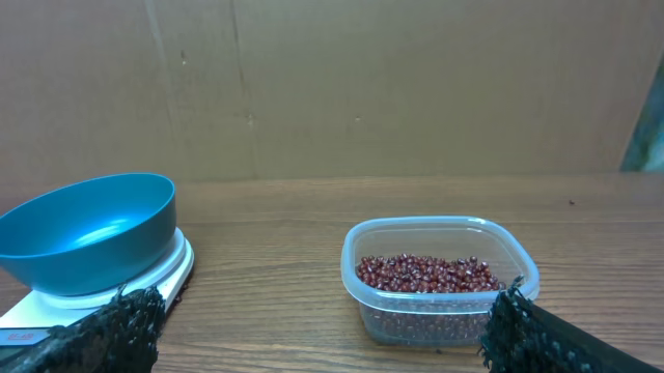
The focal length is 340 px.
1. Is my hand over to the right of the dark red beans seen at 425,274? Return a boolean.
false
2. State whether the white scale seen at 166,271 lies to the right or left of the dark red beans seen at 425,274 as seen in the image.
left
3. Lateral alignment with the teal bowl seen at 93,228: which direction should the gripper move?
left
